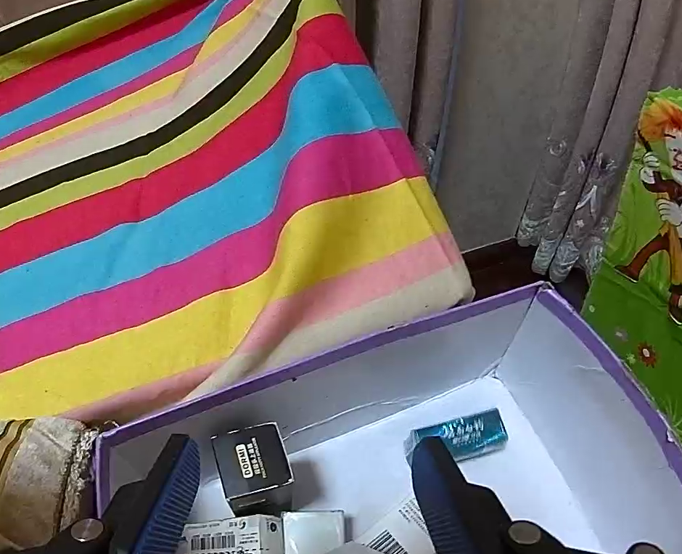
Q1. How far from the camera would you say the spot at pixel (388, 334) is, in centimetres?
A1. 25.9

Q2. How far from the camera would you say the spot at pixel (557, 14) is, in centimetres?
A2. 67.4

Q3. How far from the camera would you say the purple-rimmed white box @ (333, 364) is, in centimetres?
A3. 25.1

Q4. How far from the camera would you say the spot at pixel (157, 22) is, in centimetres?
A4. 55.5

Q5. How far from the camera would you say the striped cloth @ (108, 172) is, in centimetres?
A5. 38.2

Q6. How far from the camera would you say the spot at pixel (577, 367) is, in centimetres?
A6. 27.8

